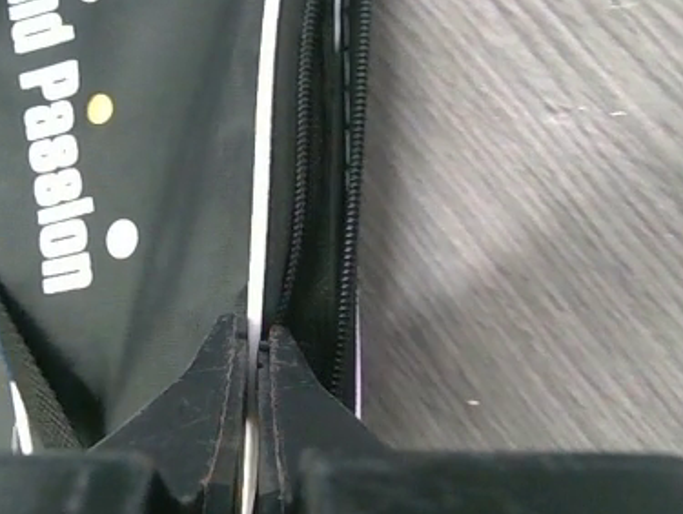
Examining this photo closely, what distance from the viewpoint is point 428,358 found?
0.600 ft

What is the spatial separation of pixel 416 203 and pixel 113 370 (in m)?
0.094

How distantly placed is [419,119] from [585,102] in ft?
0.127

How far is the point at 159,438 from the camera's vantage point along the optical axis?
3.27 inches

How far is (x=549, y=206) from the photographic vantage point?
0.568ft

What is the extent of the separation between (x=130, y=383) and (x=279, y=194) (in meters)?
0.073

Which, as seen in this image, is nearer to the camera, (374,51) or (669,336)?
(669,336)

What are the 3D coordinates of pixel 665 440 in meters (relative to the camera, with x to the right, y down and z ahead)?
(0.071, 0.040, 0.165)

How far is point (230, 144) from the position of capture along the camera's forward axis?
0.177 metres

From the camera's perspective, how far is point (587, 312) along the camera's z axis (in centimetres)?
17.0

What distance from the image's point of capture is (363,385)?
0.189 m

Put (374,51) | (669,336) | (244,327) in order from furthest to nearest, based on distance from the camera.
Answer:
(374,51) > (669,336) > (244,327)

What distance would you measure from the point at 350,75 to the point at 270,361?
0.266 ft

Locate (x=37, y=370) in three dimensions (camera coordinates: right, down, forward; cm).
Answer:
(-8.8, 3.3, 19.8)

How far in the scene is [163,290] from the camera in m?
0.186

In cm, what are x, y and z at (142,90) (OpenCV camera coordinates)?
(-5.4, -4.6, 19.0)

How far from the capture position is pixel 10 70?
206 mm

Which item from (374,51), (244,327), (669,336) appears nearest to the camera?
(244,327)

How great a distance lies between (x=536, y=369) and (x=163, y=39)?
5.02 inches

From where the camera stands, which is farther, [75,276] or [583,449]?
[75,276]

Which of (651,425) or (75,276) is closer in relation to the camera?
(651,425)

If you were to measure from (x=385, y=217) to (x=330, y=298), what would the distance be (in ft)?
0.108

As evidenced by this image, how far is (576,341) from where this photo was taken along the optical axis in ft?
0.561
